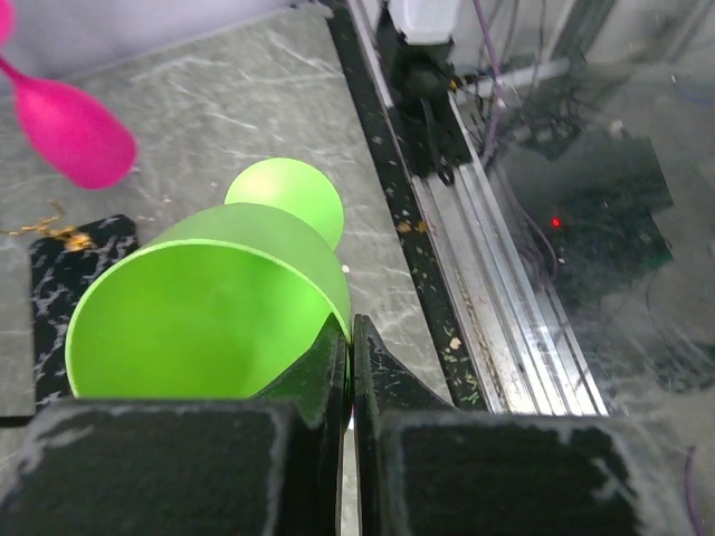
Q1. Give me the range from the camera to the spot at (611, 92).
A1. 56.4 cm

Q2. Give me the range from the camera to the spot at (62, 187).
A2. 61.1 cm

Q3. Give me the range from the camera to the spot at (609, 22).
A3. 59.2 cm

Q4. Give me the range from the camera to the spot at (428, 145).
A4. 55.8 cm

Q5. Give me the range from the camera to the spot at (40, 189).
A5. 61.4 cm

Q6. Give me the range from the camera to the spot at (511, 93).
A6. 58.3 cm

